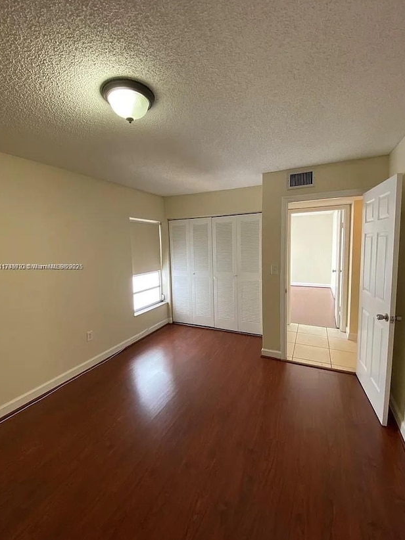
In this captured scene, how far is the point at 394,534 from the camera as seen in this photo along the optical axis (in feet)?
4.30

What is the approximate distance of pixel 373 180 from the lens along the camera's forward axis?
259cm

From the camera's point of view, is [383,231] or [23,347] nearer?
[383,231]

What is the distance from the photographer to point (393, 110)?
1626 mm

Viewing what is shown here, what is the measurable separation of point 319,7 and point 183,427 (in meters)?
2.70

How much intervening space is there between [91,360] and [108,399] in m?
0.81

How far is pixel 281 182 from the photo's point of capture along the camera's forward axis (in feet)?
9.79

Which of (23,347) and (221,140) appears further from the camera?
(23,347)

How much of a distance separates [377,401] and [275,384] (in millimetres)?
914

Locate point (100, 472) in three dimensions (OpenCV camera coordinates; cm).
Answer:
(-70, 140, 172)

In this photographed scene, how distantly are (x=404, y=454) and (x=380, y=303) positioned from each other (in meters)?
1.11

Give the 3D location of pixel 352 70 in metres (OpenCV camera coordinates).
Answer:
(0.77, -1.03, 1.24)

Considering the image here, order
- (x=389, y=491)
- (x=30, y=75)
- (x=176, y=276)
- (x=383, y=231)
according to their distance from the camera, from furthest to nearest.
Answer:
(x=176, y=276) → (x=383, y=231) → (x=389, y=491) → (x=30, y=75)

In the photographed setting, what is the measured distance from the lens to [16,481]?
1.66 m

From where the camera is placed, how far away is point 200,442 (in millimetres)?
1944

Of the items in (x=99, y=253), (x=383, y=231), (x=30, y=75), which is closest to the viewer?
(x=30, y=75)

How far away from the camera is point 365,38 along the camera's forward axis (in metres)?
1.04

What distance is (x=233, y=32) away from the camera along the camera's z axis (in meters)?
1.02

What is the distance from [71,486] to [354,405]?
241 centimetres

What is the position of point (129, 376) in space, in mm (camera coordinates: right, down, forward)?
(-874, 1274, 2935)

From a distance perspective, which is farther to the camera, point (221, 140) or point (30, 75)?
point (221, 140)

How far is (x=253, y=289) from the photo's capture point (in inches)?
158

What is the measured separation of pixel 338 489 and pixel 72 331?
285 centimetres
